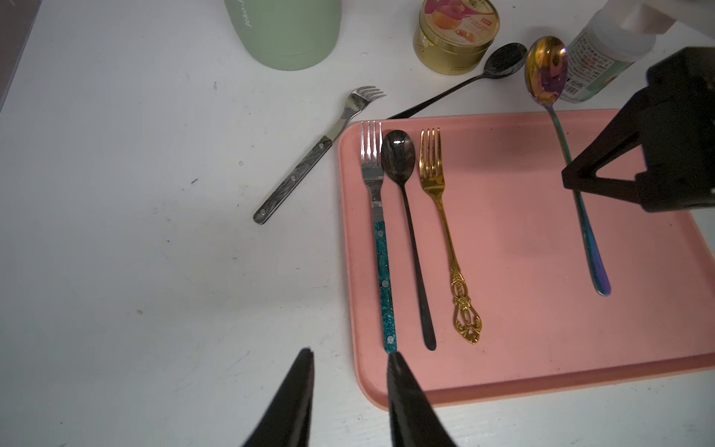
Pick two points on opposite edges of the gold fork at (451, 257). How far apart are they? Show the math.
True span ≈ 21.7 cm
Edge pixels: (424, 130), (470, 342)
Apparent span = √((470 − 424)² + (342 − 130)²) = 217 px
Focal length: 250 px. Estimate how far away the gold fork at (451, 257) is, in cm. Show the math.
Depth = focal length × true span ÷ apparent span = 250 × 21.7 ÷ 217 = 25.0 cm
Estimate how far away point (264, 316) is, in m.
0.23
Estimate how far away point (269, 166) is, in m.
0.28
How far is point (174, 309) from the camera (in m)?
0.23
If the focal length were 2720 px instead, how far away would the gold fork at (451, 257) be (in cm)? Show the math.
Depth = focal length × true span ÷ apparent span = 2720 × 21.7 ÷ 217 = 272.0 cm
